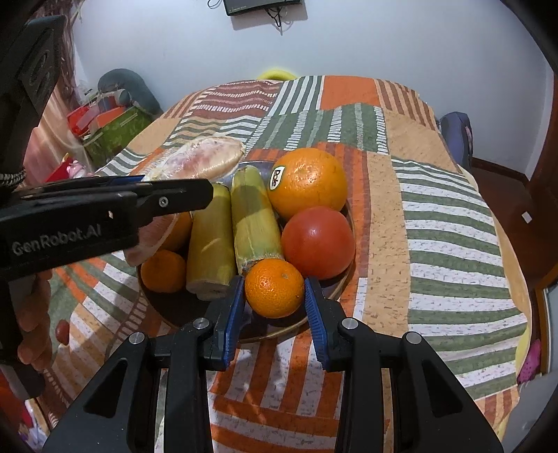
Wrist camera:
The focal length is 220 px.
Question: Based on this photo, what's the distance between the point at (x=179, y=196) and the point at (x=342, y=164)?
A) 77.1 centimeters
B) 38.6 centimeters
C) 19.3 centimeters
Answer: C) 19.3 centimeters

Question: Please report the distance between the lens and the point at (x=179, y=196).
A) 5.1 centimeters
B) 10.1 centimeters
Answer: B) 10.1 centimeters

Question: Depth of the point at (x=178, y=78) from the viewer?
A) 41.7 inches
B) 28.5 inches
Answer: A) 41.7 inches

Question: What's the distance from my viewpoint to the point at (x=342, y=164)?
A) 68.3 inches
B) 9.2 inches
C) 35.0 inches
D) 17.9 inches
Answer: B) 9.2 inches

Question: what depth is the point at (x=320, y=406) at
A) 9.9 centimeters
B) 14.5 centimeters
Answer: A) 9.9 centimeters

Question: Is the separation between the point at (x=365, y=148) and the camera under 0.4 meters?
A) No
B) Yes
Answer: B) Yes

